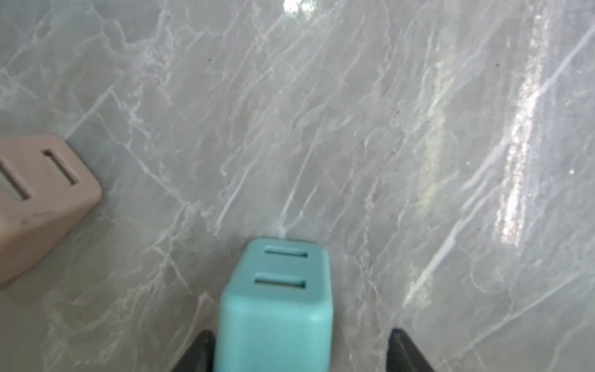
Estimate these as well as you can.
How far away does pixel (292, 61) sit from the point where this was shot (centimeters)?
10.5 cm
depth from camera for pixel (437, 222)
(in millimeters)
112 mm
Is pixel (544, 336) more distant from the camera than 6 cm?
yes
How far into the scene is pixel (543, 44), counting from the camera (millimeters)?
99 mm
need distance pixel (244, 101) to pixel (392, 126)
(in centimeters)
4.7 cm
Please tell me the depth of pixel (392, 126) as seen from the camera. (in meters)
0.107 m
